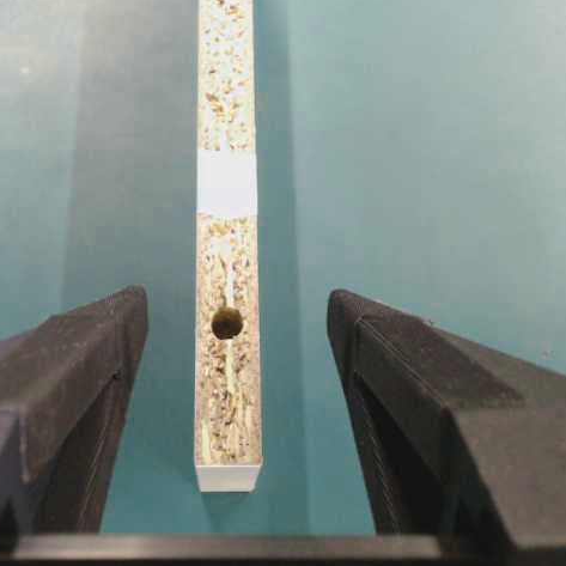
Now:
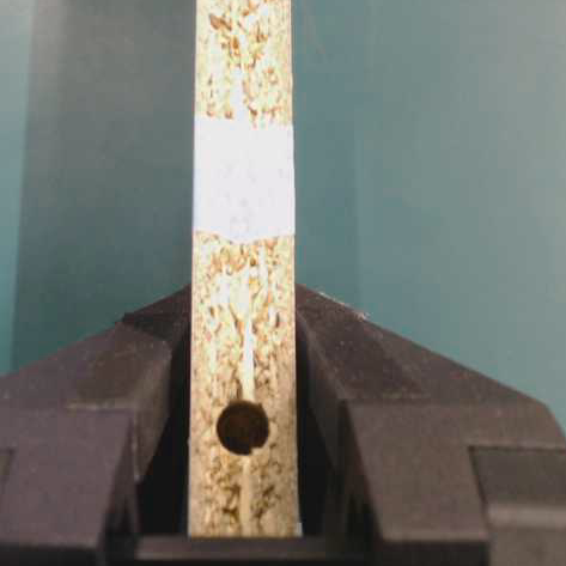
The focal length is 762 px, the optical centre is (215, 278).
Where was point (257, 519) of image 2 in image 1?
[236, 373]
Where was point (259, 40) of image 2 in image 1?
[235, 107]
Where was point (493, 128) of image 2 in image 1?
[392, 180]
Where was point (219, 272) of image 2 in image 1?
[212, 236]
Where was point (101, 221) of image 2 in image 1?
[125, 237]
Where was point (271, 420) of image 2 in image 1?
[244, 318]
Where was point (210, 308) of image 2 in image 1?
[207, 256]
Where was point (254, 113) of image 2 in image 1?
[232, 147]
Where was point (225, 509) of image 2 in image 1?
[216, 367]
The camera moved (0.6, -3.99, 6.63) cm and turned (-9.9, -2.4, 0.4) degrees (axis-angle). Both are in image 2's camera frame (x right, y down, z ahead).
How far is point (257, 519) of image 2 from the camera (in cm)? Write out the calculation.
Match in image 1: (236, 373)
Lens distortion: small
Corrected for the turn = (236, 373) rotated by (9.9, 2.4, -0.4) degrees = (268, 241)
Disparity in y = 241 - 519 = -278 px
Pixels from centre = 241 - 278 = -37 px
Depth = (focal length · move down - pixels from centre · move ahead) / disparity = (762 · (-3.99) - (-37) · 6.63) / (-278) = (-3040.38 - (-245.31)) / (-278) = -2795.07 / (-278) = 10.1 cm
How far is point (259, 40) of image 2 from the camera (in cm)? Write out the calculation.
Match in image 1: (235, 107)
Lens distortion: small
Corrected for the turn = (235, 107) rotated by (9.9, 2.4, -0.4) degrees = (267, -39)
Disparity in y = -39 - 40 = -79 px
Pixels from centre = -39 - 278 = -317 px
Depth = (focal length · move down - pixels from centre · move ahead) / disparity = (762 · (-3.99) - (-317) · 6.63) / (-79) = (-3040.38 - (-2101.71)) / (-79) = -938.67 / (-79) = 11.9 cm
